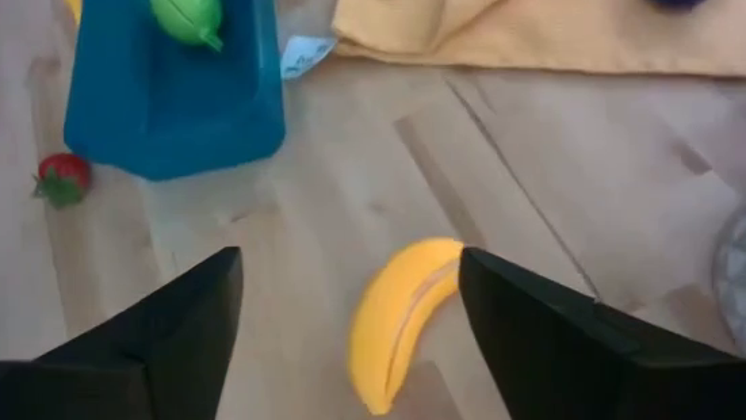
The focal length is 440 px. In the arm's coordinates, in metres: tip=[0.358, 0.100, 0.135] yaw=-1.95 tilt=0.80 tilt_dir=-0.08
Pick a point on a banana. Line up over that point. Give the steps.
Banana: pixel (396, 321)
Spot straight below the gripper: (413, 317)
Gap right in the picture ≈ -0.008 m
Gap up in the picture ≈ -0.002 m
Picture right, in the arm's axes = (cos(yaw), sin(yaw)) = (cos(-1.95), sin(-1.95)) = (-0.370, -0.929)
Picture up, in the arm's axes = (-sin(yaw), cos(yaw)) = (0.929, -0.370)
Move = gap right · picture right + gap up · picture up = -0.008 · (-0.370, -0.929) + (-0.002) · (0.929, -0.370) = (0.001, 0.008) m
Target = tip + move = (0.358, 0.100) + (0.001, 0.008) = (0.359, 0.108) m
Length of the move = √(0.001² + 0.008²) = 0.008 m
Lined up before moving (within 0.02 m)? 0.008 < 0.02, so yes
